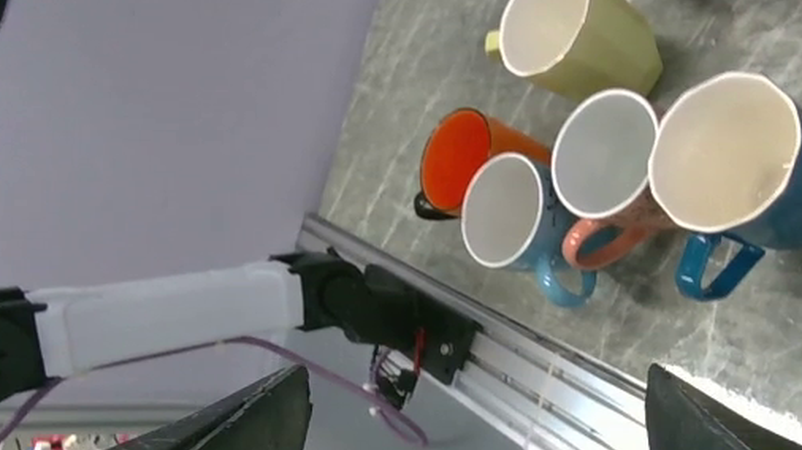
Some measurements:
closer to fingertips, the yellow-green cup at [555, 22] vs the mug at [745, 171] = mug
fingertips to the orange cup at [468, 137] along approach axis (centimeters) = 37.5
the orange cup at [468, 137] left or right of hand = left
